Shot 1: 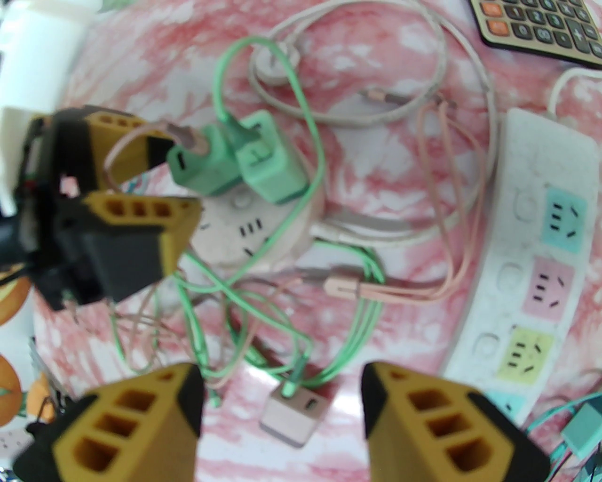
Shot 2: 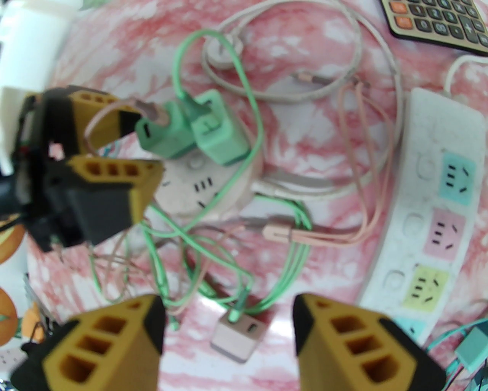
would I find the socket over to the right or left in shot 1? right
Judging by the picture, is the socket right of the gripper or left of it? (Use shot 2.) right
